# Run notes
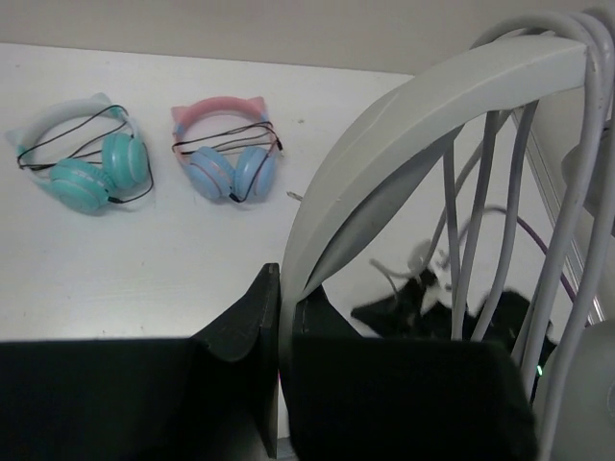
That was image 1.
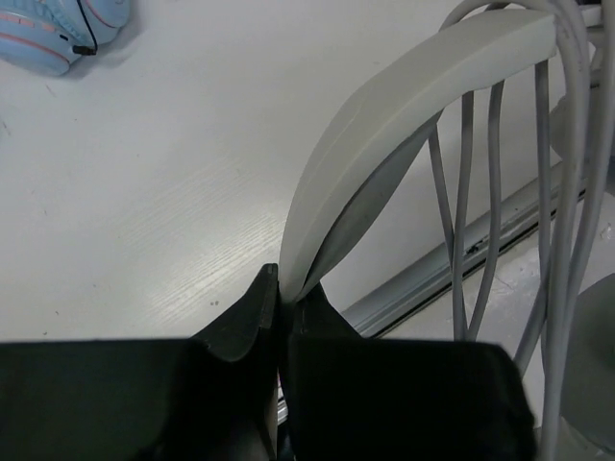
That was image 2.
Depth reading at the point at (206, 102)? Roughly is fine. That's 16 in.
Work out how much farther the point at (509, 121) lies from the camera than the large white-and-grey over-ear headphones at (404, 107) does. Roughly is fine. About 12 in further away.
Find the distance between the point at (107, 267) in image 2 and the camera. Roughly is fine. Approximately 16 in.
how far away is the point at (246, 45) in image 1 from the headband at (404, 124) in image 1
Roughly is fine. 29 in or so.
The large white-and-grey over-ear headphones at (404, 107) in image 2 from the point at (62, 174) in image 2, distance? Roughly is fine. roughly 17 in
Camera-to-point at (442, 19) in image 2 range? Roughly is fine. It's 16 in away.
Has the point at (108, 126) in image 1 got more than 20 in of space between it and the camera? yes
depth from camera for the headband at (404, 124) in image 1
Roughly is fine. It's 3 in away.
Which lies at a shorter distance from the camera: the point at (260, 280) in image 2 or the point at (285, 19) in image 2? The point at (260, 280) in image 2 is the nearer one.
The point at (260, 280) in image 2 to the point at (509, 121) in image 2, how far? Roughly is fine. My estimate is 15 in.
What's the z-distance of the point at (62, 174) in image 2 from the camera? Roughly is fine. Around 16 in.
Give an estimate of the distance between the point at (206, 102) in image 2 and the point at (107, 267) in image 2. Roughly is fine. About 8 in.
